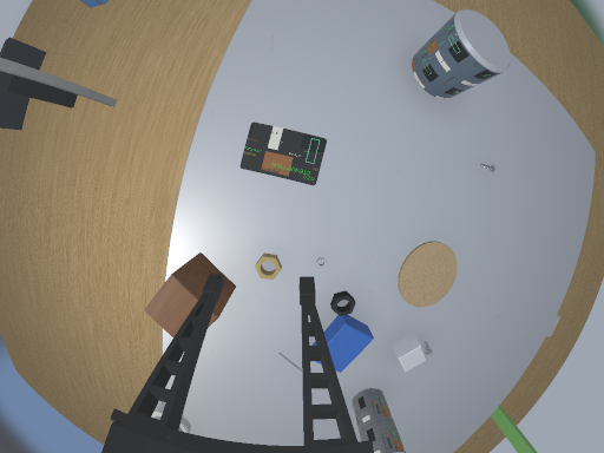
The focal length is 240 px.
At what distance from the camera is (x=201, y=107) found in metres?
1.083

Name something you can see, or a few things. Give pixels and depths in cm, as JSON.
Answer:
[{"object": "cube", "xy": [408, 352], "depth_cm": 26.7}, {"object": "card", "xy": [283, 153], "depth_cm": 25.3}, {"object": "coaster", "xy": [427, 274], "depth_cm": 27.8}, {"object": "can", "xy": [461, 56], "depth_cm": 14.8}, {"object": "nut", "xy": [263, 270], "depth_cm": 27.1}, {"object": "block", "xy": [186, 294], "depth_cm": 20.0}]

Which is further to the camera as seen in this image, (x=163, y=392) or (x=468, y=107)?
(x=468, y=107)

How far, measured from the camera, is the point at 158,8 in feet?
3.050

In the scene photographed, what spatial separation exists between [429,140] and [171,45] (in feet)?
5.027

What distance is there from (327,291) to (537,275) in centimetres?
41.1

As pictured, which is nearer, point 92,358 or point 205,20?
point 205,20

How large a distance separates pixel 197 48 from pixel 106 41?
860 mm

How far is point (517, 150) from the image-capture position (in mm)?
255

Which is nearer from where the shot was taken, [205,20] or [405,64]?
[405,64]

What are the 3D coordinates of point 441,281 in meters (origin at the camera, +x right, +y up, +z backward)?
(0.187, -0.073, -0.281)

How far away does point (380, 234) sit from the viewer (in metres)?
0.272

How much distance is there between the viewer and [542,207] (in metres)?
0.271

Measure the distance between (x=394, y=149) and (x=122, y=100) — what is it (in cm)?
159.1

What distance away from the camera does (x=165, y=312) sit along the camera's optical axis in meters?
0.204

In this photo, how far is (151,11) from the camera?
929mm

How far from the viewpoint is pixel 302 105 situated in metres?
0.245

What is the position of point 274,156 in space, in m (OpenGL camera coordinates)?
(-0.030, 0.076, -0.254)
